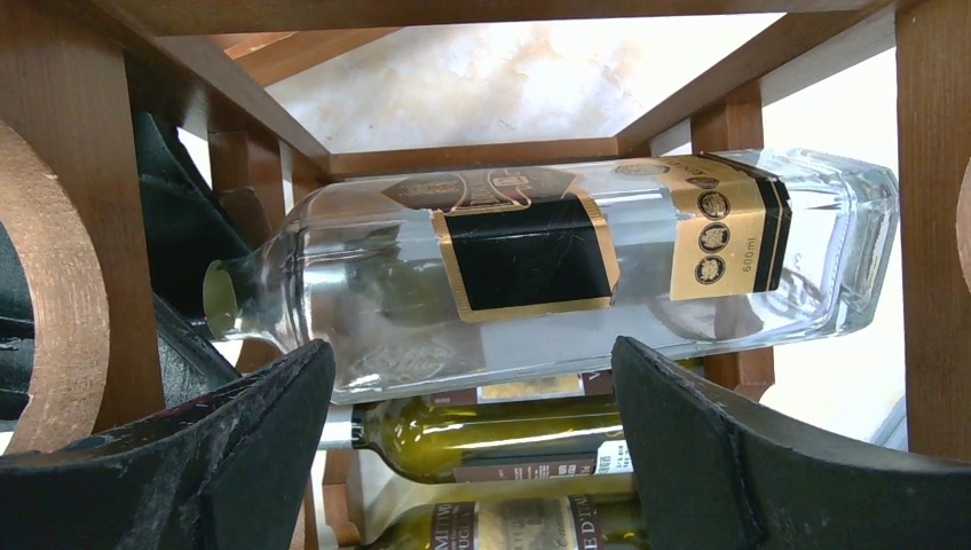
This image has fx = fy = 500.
For the quickest grab of the wine rack at (x=102, y=56), should the gripper parked at the left or right edge of the picture be used? Left.
Does the right half of the photo contain more or less of the wine rack at (x=102, y=56) than the left half? Less.
